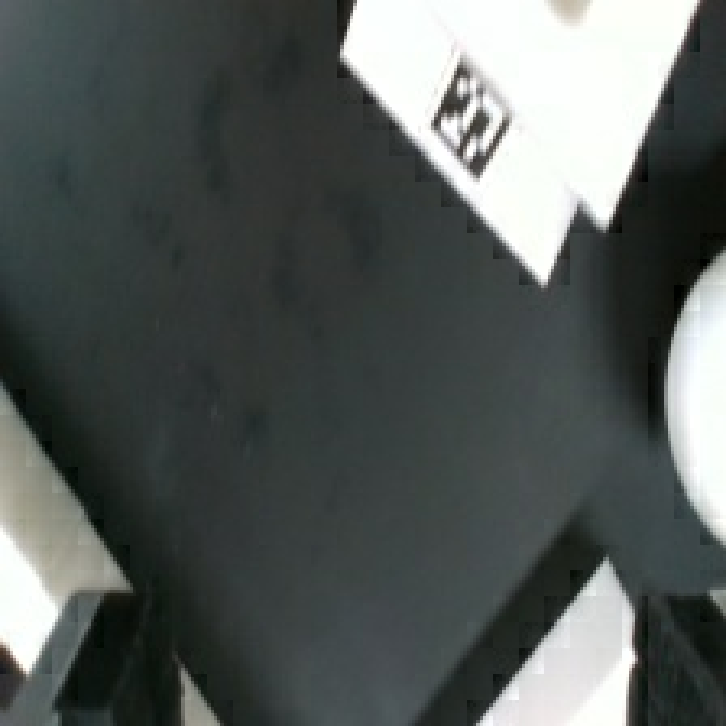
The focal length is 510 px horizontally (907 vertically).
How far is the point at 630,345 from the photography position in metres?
0.200

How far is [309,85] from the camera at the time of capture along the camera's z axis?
0.182m

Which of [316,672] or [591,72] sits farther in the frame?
[316,672]

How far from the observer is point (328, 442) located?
0.204 m

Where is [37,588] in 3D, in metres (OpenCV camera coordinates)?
(-0.116, 0.045, 0.180)

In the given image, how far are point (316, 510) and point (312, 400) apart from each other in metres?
0.027

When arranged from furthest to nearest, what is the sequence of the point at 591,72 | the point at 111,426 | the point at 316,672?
the point at 316,672 → the point at 111,426 → the point at 591,72

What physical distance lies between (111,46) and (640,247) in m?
0.196

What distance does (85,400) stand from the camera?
0.199 meters

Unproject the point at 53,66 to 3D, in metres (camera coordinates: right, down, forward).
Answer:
(-0.110, -0.057, 0.179)

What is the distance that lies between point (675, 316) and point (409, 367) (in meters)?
0.103

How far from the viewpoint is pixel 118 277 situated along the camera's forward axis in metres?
0.191

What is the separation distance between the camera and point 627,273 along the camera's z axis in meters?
0.196

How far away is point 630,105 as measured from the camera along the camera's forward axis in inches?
4.76

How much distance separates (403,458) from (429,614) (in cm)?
4.2

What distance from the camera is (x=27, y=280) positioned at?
0.626 feet

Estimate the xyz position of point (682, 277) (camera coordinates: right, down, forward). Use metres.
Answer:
(0.120, -0.017, 0.197)

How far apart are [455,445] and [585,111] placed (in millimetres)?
101

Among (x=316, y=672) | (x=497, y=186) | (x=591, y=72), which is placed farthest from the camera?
(x=316, y=672)

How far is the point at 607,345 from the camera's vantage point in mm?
200

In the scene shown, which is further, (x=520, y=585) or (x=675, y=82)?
(x=520, y=585)

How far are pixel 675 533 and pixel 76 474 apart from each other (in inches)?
9.63

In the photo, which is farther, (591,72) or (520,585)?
(520,585)
